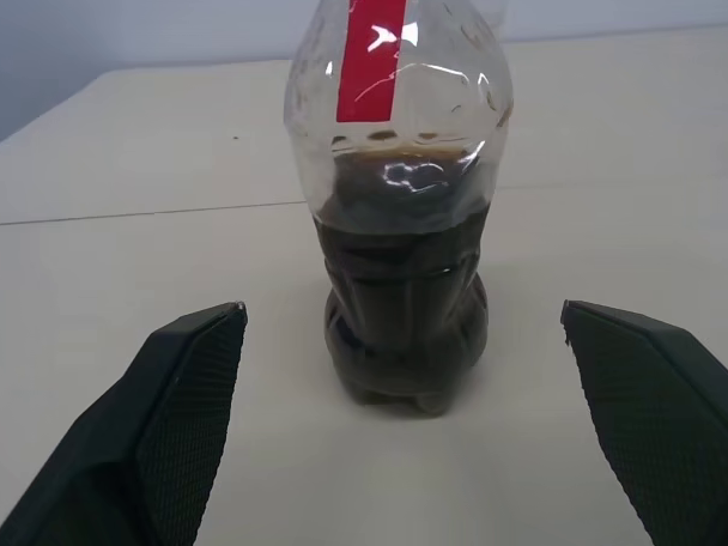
[request] Find the real distance, not the image one, between the point at (465, 350) and the point at (648, 478). Roughly is fine.
[reply] ~9cm.
[request] How far is it from the point at (184, 389) over to the point at (382, 440)? Roughly is fine.
[reply] ~12cm.
[request] Which one is more distant from the lens: the point at (465, 350) or the point at (628, 371)?
[reply] The point at (465, 350).
